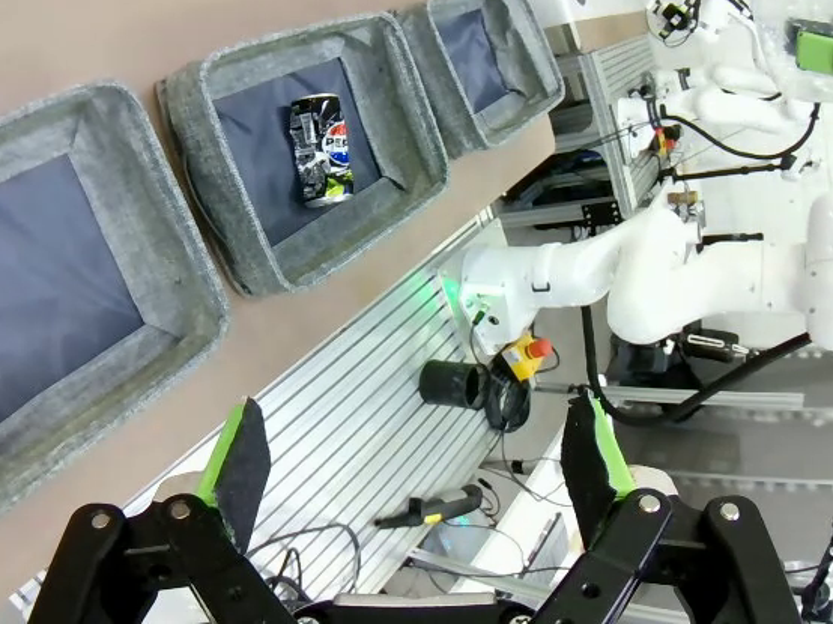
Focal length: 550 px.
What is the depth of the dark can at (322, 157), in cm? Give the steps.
Physical size ≈ 11.1 cm
Endpoints: (312, 97), (331, 203)
Size in pixels = √((331 − 312)² + (203 − 97)²) = 108 px
Depth = focal length × physical size ÷ size in pixels = 550 × 11.1 ÷ 108 = 56.5 cm
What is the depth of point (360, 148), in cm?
63.1
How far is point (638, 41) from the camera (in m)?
2.227
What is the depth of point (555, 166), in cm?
240.9
